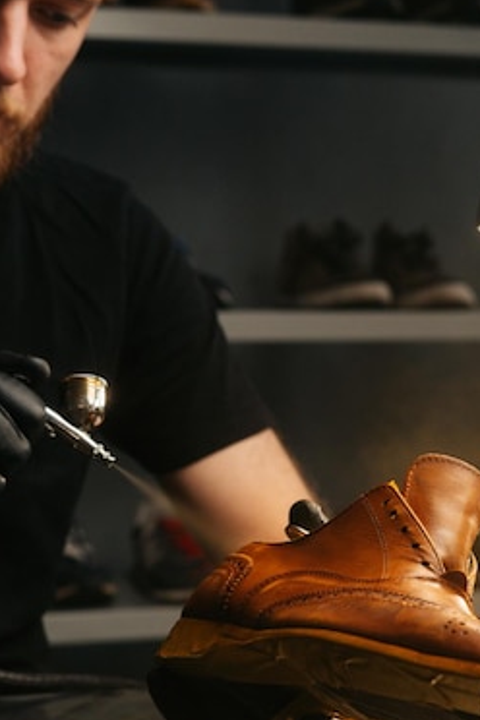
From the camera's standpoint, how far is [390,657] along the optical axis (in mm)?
680

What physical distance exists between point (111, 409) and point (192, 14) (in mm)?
821

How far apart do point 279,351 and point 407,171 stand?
1.34 ft

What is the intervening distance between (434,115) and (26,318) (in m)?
1.49

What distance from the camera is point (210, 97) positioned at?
2.59 m

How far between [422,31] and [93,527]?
3.35ft

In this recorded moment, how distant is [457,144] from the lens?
2.69 m

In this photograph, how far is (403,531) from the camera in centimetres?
77

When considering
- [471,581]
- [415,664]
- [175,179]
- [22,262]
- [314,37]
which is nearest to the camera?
[415,664]

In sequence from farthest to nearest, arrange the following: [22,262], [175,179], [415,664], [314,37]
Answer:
[175,179]
[314,37]
[22,262]
[415,664]

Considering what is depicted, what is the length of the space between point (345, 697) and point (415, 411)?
2.01 meters

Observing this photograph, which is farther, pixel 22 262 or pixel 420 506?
pixel 22 262

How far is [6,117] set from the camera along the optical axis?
1.28 meters

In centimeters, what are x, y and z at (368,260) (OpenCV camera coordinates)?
(23, -18, 259)

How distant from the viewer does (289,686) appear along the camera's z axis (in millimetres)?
826

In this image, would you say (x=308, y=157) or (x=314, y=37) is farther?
(x=308, y=157)

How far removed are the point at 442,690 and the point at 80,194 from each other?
891mm

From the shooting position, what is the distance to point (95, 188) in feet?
4.84

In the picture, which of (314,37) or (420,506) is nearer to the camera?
(420,506)

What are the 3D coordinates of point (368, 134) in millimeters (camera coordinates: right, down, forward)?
(234, -410, 2653)

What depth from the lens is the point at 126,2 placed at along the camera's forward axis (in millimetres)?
2242

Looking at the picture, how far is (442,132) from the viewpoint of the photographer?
2685 mm

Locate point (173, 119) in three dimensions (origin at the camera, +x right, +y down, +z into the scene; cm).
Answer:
(-12, -43, 258)
